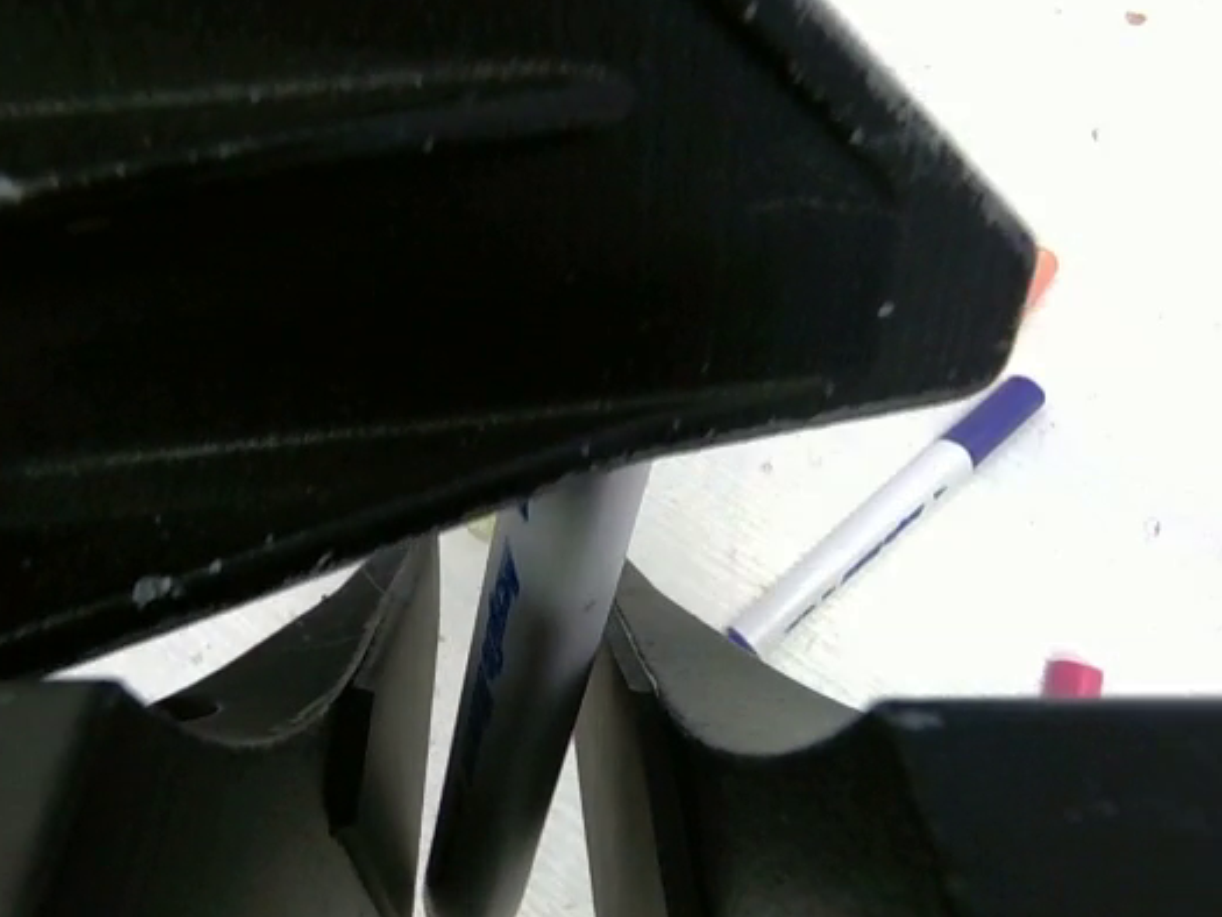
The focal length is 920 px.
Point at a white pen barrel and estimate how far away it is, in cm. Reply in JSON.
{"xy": [562, 543], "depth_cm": 9.2}
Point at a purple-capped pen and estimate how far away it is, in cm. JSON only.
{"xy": [969, 441], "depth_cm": 27.1}
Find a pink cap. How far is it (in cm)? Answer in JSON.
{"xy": [1069, 678], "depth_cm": 25.1}
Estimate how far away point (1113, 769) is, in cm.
3.2
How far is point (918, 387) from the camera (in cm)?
6.0
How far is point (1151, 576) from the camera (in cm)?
25.8
